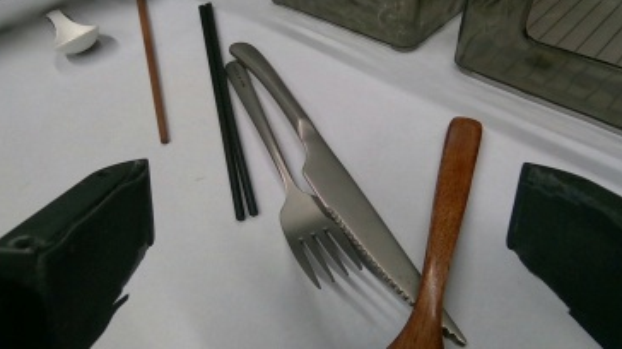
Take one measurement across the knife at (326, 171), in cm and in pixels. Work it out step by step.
True size ≈ 1.9 cm
Edges: (310, 183), (339, 162)
Apparent size = sqrt((339 - 310)^2 + (183 - 162)^2) = 36 px
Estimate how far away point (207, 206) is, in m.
0.19
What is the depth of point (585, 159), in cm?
16.7
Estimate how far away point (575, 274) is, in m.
0.07
